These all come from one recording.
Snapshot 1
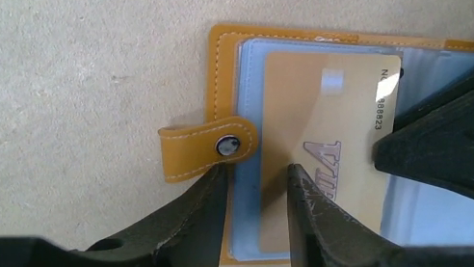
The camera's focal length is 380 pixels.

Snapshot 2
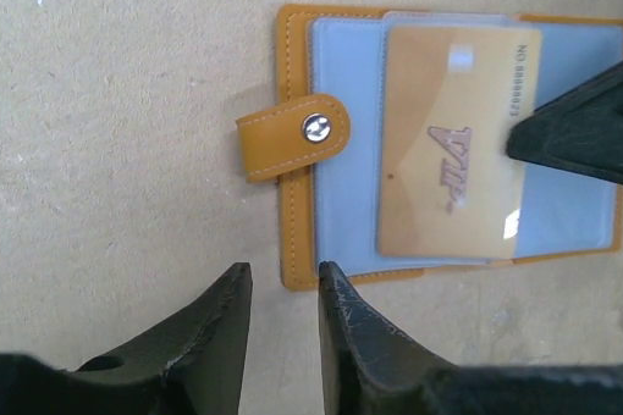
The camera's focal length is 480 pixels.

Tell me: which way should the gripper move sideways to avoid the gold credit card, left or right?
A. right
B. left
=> B
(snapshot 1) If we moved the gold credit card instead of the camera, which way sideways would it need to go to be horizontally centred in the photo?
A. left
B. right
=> A
